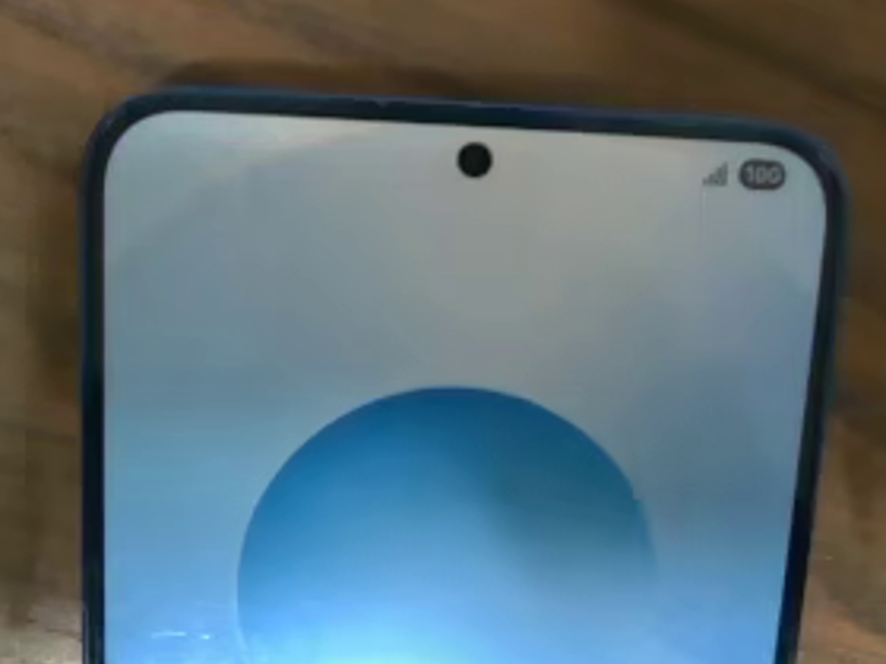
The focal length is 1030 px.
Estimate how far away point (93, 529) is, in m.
0.104
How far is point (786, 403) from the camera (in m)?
0.106
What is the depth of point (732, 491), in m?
0.107
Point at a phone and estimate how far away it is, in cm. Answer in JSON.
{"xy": [463, 327], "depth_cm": 10.2}
